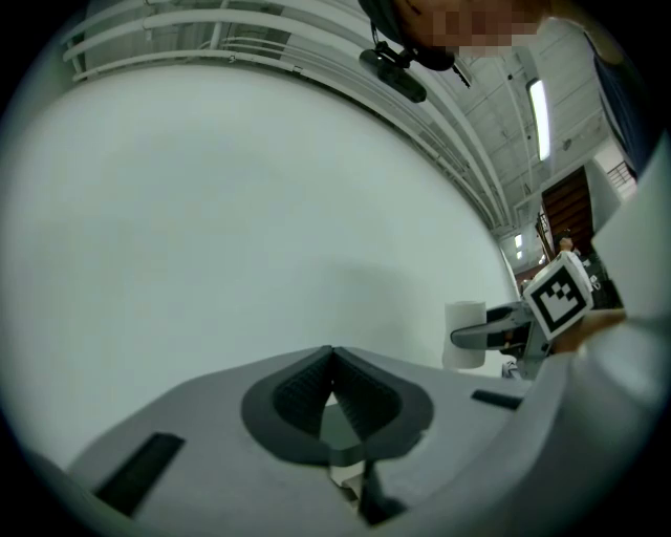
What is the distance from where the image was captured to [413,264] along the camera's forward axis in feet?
1.14

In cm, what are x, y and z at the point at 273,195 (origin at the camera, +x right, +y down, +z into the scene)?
(-10.0, -11.4, 22.4)

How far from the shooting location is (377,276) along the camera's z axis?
278 mm

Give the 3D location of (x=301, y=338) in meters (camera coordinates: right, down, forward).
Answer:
(-0.044, 0.086, 0.184)

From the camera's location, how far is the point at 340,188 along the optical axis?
0.996 ft

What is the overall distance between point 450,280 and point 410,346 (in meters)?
0.29

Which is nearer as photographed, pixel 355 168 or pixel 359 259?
pixel 359 259

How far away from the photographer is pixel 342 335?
0.695 ft

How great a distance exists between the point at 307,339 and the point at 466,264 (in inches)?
27.73

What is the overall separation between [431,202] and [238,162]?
65.7 cm

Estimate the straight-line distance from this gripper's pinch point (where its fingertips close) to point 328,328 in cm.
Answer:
10.1

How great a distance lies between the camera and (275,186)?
23.1 centimetres

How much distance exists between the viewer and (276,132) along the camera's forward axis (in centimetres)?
27.4

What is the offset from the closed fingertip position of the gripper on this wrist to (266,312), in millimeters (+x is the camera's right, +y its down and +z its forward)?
(-91, -2, 64)

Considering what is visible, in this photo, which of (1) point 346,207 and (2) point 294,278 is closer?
(2) point 294,278

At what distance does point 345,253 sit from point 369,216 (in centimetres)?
11.8

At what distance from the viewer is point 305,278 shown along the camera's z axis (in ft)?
0.69

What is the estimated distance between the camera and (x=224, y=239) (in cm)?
17.2

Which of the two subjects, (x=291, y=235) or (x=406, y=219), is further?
(x=406, y=219)

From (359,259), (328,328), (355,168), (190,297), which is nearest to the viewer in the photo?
(190,297)

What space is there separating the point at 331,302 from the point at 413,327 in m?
0.19

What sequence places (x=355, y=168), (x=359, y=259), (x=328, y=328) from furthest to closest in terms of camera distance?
(x=355, y=168) → (x=359, y=259) → (x=328, y=328)

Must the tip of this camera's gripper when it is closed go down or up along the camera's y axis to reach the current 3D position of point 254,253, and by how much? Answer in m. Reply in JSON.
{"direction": "up", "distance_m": 0.073}

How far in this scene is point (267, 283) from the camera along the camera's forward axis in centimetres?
18.5

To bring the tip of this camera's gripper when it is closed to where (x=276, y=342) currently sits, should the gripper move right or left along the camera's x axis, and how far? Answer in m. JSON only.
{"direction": "left", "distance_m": 0.079}

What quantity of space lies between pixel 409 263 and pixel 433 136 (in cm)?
163.6

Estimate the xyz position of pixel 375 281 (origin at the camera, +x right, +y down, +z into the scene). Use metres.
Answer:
(0.068, 0.023, 0.272)
